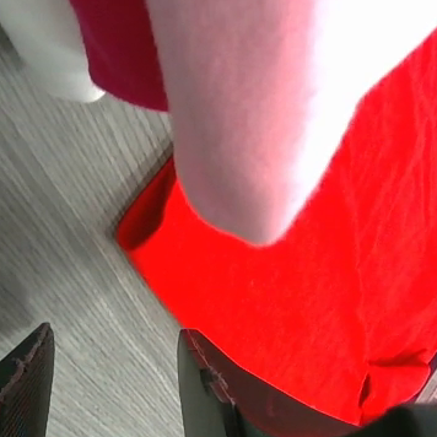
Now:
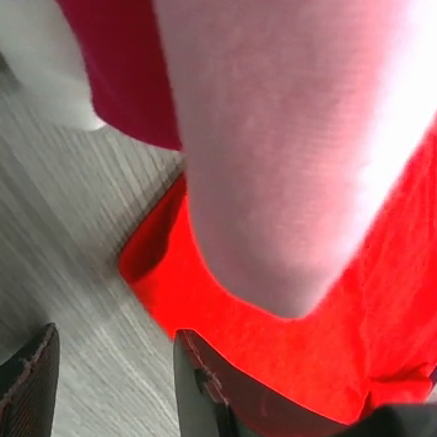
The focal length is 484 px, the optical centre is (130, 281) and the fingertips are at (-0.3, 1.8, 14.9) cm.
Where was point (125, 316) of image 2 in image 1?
[125, 290]
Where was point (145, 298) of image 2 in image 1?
[143, 269]
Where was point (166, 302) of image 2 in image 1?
[163, 277]
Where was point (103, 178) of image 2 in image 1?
[102, 155]
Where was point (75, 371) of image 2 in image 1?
[77, 342]
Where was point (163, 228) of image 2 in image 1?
[159, 202]
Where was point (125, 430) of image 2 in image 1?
[127, 403]
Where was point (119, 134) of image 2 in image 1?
[114, 103]
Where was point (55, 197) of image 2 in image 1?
[56, 171]
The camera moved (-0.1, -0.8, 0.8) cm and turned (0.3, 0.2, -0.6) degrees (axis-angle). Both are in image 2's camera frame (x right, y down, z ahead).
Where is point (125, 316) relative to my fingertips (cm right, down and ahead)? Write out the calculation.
Same point in image 1: (125, 290)
Lens distortion: small
Without the rotation = (125, 290) rotated by (-0.3, -0.2, 0.6) degrees = (123, 292)
Shift in y = 292 - 316 = -24 px
Pixels from centre = 292 - 281 = 11 px
Depth = (focal length * move down - pixels from centre * move ahead) / shift = (484 * (-0.8) - 11 * 0.8) / (-24) = (-387.2 - 8.8) / (-24) = -396 / (-24) = 16.5 cm
Right of the camera = (x - centre x) * depth / focal length = (125 - 130) * 16.5 / 484 = -0.2 cm
Down from the camera = (y - centre y) * depth / focal length = (316 - 281) * 16.5 / 484 = 1.2 cm
Offset = (right, down, depth) - fingertips = (-0.2, 1.2, 16.5) - (-0.3, 1.8, 14.9) = (0.1, -0.6, 1.6) cm
Between the fingers? maybe
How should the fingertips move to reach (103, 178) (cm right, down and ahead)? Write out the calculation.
Same point in image 1: (102, 155)
Lens distortion: small
Without the rotation = (102, 155) rotated by (-0.3, -0.2, 0.6) degrees = (102, 157)
Shift in y = 157 - 178 = -21 px
Pixels from centre = 157 - 281 = -124 px
Depth = (focal length * move down - pixels from centre * move ahead) / shift = (484 * (-0.8) - (-124) * 0.8) / (-21) = (-387.2 - (-99.2)) / (-21) = -288 / (-21) = 13.7 cm
Right of the camera = (x - centre x) * depth / focal length = (103 - 130) * 13.7 / 484 = -0.8 cm
Down from the camera = (y - centre y) * depth / focal length = (178 - 281) * 13.7 / 484 = -2.9 cm
Offset = (right, down, depth) - fingertips = (-0.8, -2.9, 13.7) - (-0.3, 1.8, 14.9) = (-0.5, -4.7, -1.2) cm
Between the fingers? no
